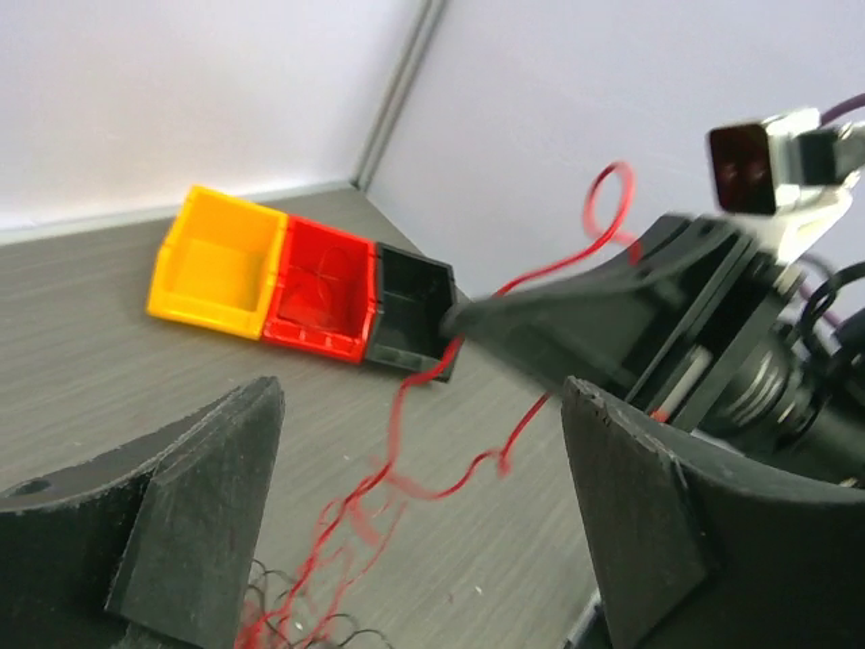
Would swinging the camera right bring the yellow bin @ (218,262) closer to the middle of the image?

no

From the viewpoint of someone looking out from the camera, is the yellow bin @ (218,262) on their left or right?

left

